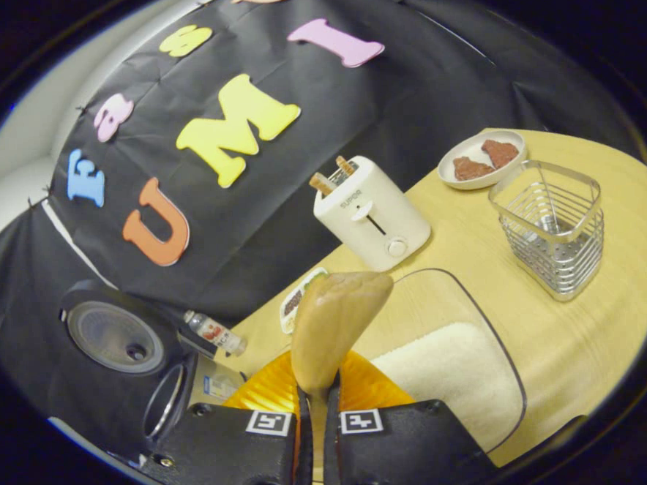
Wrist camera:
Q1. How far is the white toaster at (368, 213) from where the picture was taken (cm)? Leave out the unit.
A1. 32.5

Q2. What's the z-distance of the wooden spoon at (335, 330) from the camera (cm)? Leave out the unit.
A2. 8.5

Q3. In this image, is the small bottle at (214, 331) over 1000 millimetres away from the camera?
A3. No.

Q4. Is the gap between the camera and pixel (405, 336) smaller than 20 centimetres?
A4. No.

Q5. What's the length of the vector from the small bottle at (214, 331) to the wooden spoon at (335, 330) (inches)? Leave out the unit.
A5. 22.0

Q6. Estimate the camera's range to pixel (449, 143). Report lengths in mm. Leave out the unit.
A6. 569

